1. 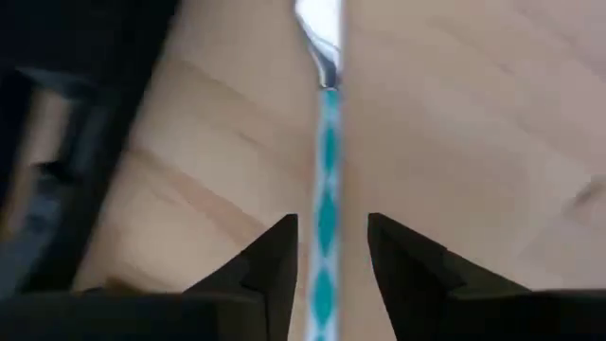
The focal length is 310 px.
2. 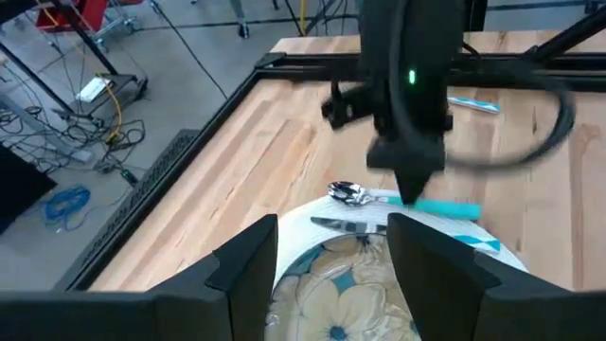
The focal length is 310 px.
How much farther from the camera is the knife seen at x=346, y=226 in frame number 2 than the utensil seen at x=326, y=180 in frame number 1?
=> 28.0 centimeters.
